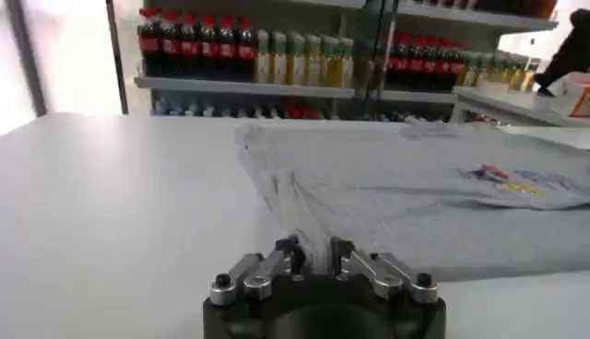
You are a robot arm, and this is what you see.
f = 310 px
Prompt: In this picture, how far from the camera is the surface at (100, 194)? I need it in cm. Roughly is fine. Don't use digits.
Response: Twenty-seven centimetres

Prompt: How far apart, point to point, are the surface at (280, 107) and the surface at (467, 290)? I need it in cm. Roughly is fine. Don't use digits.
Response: One hundred thirty-three centimetres

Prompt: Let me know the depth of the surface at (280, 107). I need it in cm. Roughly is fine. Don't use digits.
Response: One hundred forty-five centimetres

